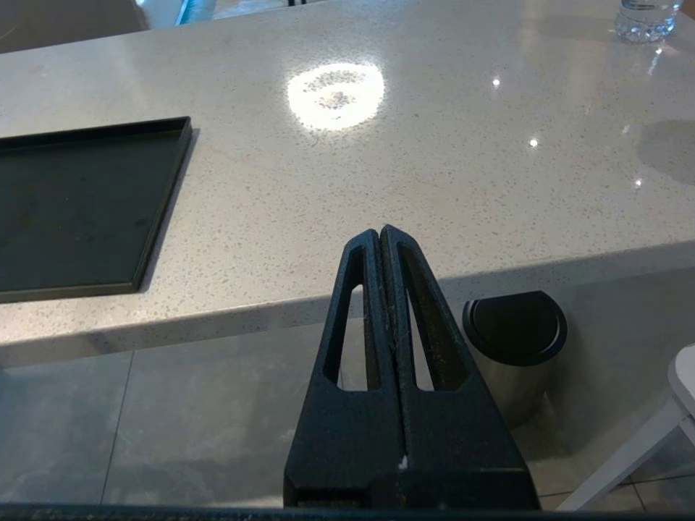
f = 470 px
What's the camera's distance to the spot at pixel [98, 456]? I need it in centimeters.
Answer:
111.2 cm
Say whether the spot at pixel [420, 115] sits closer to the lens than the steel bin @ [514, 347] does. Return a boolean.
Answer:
true
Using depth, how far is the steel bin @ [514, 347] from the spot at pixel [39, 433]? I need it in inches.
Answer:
46.2 in
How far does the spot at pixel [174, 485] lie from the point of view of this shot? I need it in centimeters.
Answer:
105.4 cm
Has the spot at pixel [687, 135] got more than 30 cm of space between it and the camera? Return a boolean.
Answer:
true
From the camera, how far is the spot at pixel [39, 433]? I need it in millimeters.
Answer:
1161 mm
